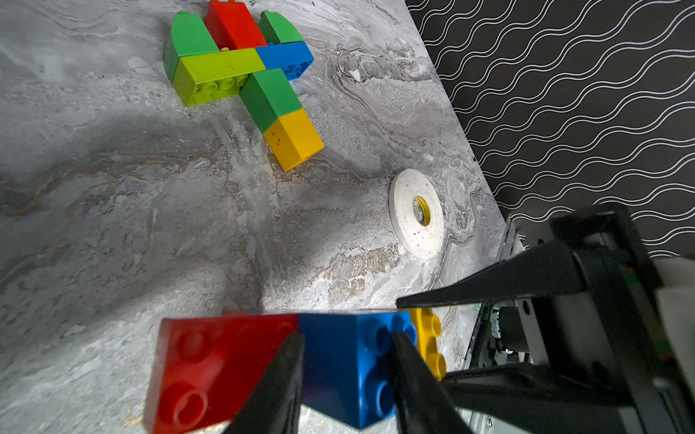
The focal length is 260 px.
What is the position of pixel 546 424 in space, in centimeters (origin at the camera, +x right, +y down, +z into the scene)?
(7.7, 7.4, 10.4)

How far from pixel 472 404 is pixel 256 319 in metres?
0.098

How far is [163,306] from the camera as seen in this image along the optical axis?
0.166 metres

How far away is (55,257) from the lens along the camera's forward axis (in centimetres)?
13.9

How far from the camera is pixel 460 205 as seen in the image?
477 millimetres

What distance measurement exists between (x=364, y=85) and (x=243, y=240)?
0.885 ft

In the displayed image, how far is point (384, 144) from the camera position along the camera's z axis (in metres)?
0.362

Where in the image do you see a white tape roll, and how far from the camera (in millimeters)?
(417,215), 373 millimeters

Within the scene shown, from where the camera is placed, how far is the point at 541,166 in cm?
56.2

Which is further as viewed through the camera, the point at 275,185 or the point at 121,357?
the point at 275,185

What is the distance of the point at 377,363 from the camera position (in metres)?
0.086

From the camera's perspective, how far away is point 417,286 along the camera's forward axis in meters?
0.341

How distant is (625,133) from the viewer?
18.17 inches

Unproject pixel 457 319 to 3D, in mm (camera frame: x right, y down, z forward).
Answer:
(159, 137, 385)

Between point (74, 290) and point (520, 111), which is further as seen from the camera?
point (520, 111)

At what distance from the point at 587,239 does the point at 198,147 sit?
24.6 centimetres

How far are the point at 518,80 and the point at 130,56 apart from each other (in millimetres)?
630

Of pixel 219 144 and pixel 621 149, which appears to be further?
pixel 621 149
